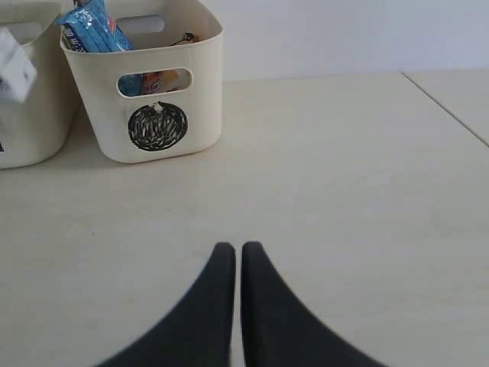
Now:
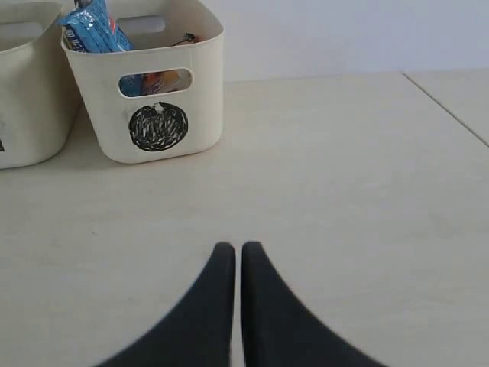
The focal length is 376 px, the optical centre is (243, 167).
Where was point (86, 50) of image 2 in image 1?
[85, 49]
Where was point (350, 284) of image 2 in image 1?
[349, 284]
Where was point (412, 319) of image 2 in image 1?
[410, 318]
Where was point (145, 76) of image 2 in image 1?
[145, 76]
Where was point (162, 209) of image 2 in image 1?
[161, 208]
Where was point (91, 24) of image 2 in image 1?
[90, 23]
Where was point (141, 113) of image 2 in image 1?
[140, 113]
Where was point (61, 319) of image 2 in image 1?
[60, 318]
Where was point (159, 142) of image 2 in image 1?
[158, 142]
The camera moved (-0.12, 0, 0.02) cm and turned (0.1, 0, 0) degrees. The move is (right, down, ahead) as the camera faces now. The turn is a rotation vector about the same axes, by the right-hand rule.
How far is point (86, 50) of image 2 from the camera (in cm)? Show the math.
In image 1: (85, 49)
Lens distortion: small
Without the rotation = (85, 49) rotated by (-0.1, 0, 0) degrees = (85, 50)
Parallax in x = 85 − 86 = -1 px, too small to triangulate
Depth by eye ≈ 42.3 cm
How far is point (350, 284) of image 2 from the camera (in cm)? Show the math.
In image 1: (349, 284)
Lens distortion: small
Without the rotation = (349, 284) rotated by (-0.1, 0, 0) degrees = (349, 285)
Parallax in x = 349 − 350 = -1 px, too small to triangulate
Depth by eye ≈ 32.1 cm
